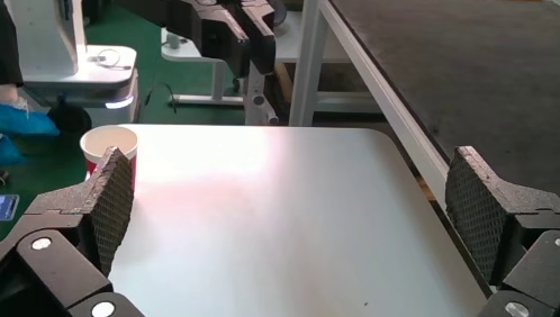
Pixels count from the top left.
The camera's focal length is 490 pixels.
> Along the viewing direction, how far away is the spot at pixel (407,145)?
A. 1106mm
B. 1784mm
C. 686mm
C
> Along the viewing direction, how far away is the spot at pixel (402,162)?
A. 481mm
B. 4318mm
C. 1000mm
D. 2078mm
C
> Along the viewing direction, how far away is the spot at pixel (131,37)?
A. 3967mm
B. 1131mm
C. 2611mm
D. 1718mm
A
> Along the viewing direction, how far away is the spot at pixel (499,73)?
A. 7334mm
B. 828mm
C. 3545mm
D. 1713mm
B
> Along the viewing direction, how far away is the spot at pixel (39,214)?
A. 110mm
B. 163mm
A
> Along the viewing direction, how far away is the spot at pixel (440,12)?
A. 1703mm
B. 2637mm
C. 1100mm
C
